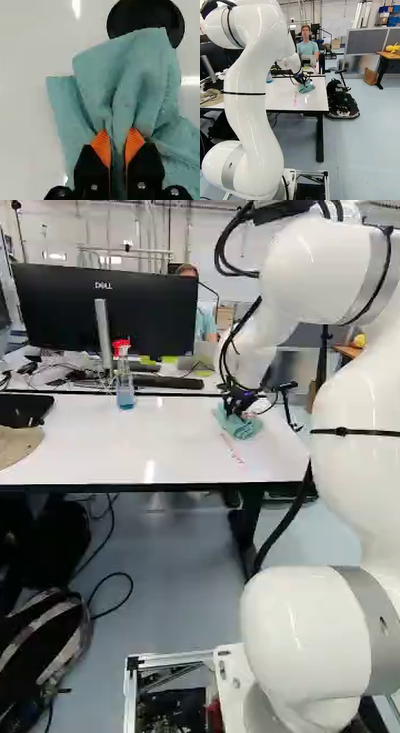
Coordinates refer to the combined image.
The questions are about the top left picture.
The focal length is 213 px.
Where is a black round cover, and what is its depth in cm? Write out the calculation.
Position in the image: (146, 18)
Endpoints: (109, 12), (184, 23)
Size in the image = √((184 - 109)² + (23 - 12)²) = 76 px
Actual size ≈ 8.8 cm
Distance from the camera = focal length × actual size / size in the image = 213 × 8.8 / 76 = 24.7 cm
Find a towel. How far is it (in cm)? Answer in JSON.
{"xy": [138, 79], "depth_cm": 15.6}
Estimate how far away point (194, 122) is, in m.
0.22
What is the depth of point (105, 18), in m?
0.25
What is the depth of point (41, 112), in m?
0.22
